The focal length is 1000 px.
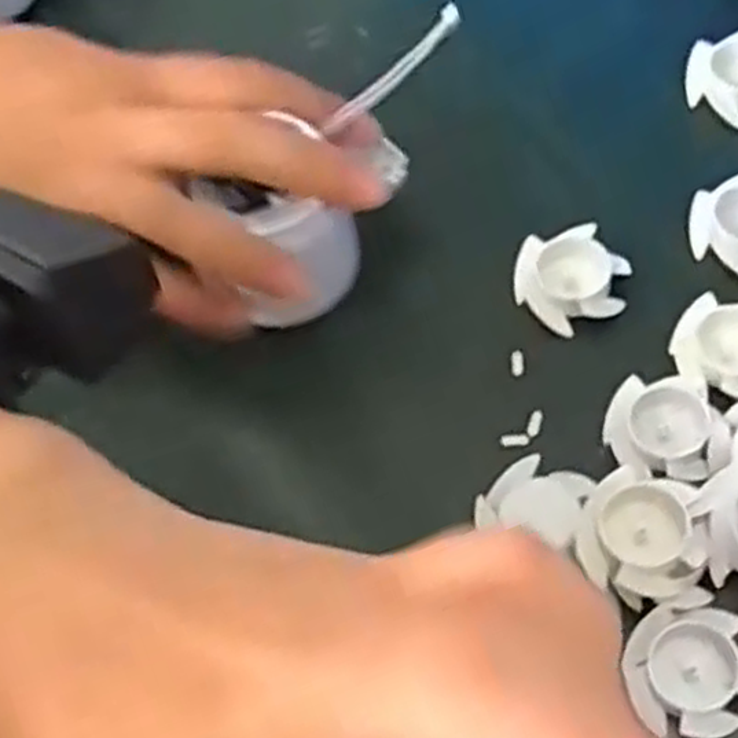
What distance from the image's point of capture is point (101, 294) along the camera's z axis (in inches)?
8.99

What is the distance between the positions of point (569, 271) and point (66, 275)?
8.01 inches

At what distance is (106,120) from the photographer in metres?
0.348

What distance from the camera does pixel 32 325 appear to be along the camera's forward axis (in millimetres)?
226

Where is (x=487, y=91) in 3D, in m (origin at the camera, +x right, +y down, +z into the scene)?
(0.056, -0.124, 0.472)

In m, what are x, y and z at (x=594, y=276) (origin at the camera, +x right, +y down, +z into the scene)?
(0.085, -0.033, 0.371)

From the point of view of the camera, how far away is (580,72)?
460mm

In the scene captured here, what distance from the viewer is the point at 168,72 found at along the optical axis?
14.00 inches

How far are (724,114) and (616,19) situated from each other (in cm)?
8.7

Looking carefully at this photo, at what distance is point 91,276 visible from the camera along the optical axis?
22.7 cm

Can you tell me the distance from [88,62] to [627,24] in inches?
9.43

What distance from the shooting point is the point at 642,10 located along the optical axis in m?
0.463

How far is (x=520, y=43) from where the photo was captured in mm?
483

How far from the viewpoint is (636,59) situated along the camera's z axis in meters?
0.448

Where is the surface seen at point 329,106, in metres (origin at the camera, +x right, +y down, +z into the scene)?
(-0.011, -0.089, 0.368)
